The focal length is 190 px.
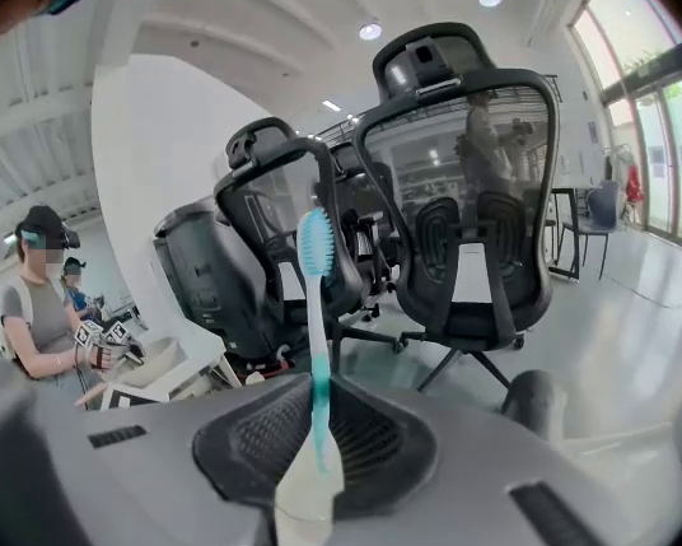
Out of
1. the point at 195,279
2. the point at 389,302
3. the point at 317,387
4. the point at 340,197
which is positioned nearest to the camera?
the point at 317,387

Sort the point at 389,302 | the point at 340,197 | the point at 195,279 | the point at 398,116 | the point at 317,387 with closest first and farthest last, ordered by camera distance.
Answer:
the point at 317,387
the point at 398,116
the point at 195,279
the point at 340,197
the point at 389,302

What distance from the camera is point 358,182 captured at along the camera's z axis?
3.301ft

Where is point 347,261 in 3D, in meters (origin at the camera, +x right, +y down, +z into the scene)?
(0.026, -0.043, 0.709)

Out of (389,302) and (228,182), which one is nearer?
(228,182)

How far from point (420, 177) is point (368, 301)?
2.033 feet

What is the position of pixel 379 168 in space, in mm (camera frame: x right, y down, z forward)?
(111, -290, 499)

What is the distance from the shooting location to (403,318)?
1.268 metres

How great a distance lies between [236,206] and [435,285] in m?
0.771

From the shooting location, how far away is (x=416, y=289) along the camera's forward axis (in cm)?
60.6

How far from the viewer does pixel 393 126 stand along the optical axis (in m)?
0.399

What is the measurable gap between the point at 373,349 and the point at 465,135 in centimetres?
102.7

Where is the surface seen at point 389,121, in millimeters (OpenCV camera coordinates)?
(123, -364, 393)

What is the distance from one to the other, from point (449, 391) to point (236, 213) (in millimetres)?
1154

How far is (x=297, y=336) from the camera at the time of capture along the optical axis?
1.131 meters

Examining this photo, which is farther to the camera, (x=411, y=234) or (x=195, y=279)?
(x=195, y=279)

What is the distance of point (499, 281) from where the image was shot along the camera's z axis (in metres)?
0.410

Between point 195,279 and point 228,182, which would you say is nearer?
point 228,182

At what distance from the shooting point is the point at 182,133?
148.6 centimetres

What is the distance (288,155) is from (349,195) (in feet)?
2.024

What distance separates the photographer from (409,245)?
23.40 inches

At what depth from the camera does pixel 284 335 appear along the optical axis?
1048mm

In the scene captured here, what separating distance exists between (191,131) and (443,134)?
269.5 centimetres
